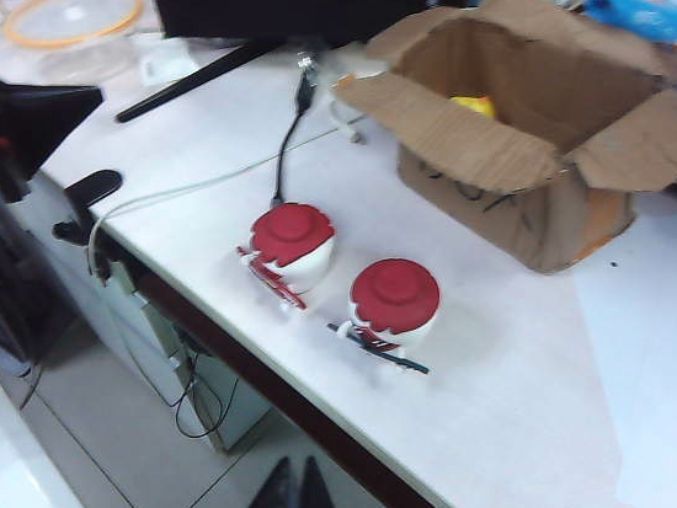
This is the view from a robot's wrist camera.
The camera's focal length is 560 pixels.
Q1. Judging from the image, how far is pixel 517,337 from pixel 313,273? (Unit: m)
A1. 0.173 meters

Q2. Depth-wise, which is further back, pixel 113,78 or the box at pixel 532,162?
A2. pixel 113,78

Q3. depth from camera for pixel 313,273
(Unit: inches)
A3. 18.2 inches

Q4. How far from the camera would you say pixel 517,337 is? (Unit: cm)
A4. 44.9 centimeters

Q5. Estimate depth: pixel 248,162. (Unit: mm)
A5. 610 millimeters

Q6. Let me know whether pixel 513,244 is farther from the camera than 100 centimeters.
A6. nope

